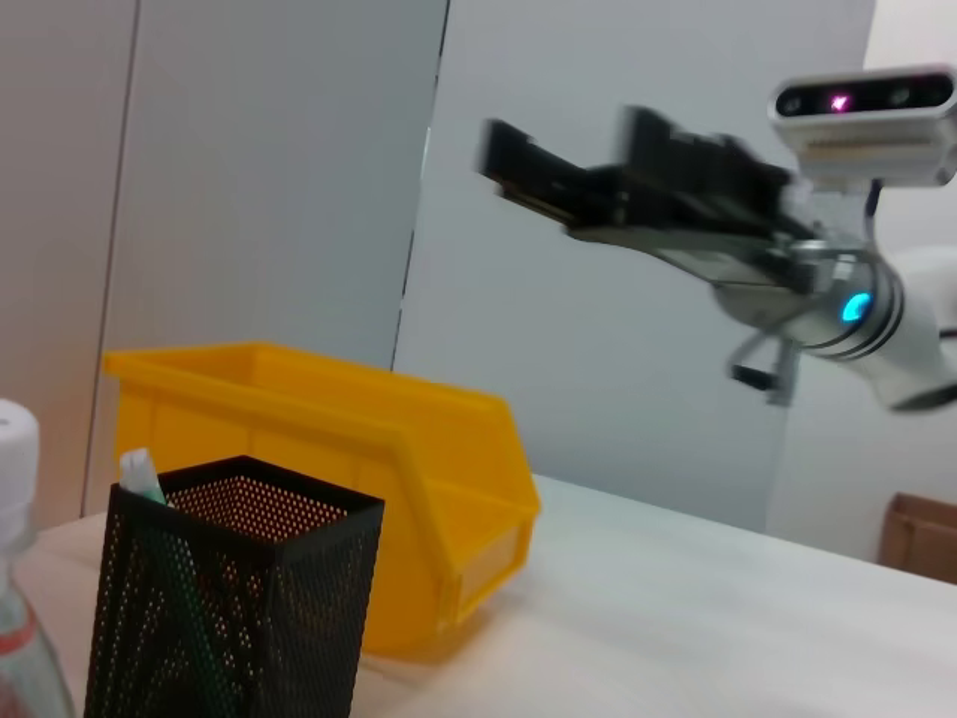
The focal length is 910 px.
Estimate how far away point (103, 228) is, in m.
0.554
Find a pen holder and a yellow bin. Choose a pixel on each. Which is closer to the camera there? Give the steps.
Pen holder: pixel (234, 597), depth: about 29.8 cm
Yellow bin: pixel (440, 456), depth: about 56.7 cm
Depths: 29.8 < 56.7
Closer to the camera: pen holder
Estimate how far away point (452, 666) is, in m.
0.472
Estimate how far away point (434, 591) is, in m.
0.437
